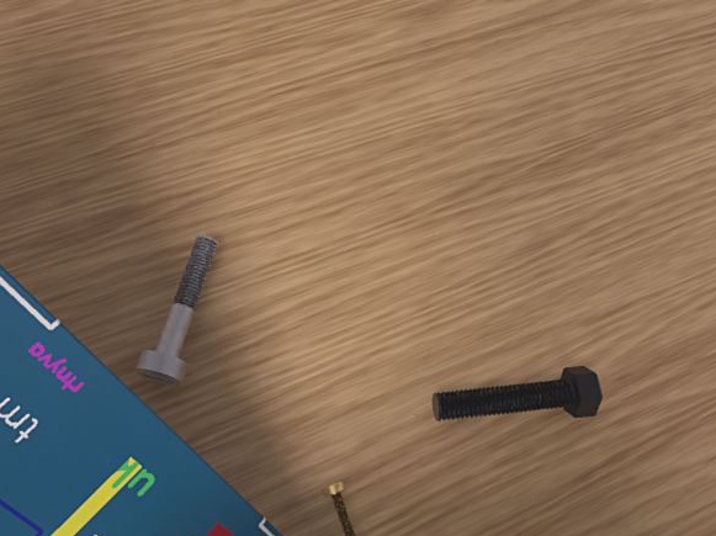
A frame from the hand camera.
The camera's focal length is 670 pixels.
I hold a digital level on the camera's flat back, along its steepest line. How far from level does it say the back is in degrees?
roughly 24 degrees
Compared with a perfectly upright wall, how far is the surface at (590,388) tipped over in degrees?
roughly 90 degrees
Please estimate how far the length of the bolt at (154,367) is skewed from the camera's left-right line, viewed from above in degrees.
roughly 77 degrees
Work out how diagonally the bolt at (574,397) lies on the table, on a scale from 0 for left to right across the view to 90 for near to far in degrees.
roughly 7 degrees
